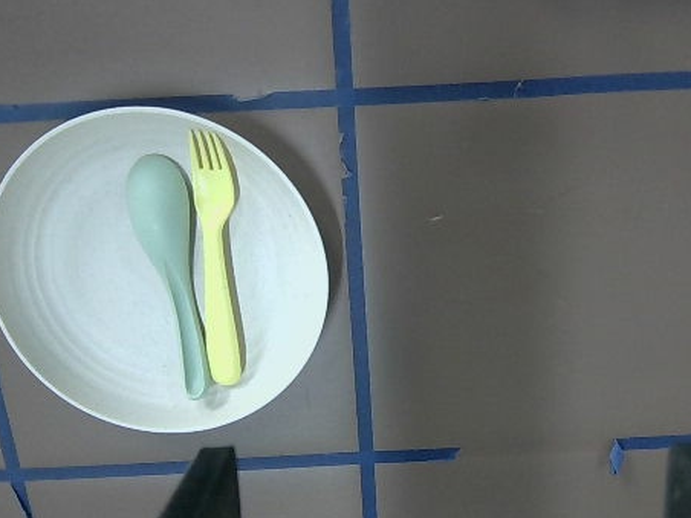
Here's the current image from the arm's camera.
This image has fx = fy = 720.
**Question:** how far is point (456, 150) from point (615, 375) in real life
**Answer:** 181 millimetres

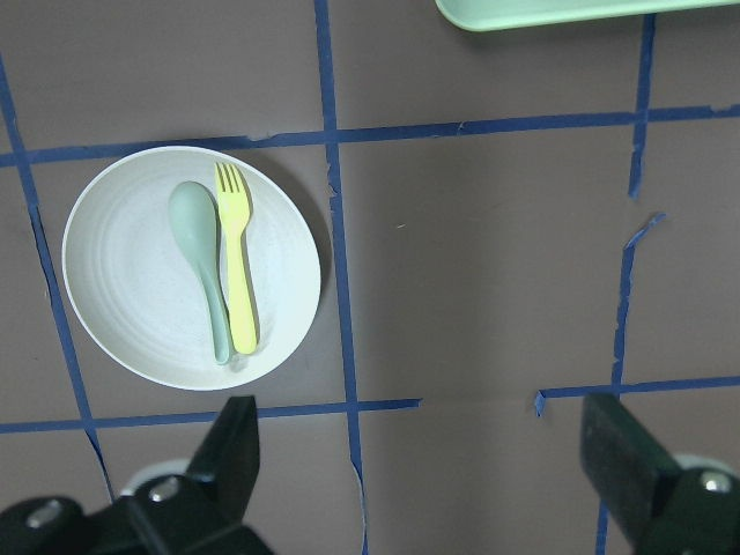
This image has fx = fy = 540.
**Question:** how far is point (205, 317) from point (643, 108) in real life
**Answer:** 389 millimetres

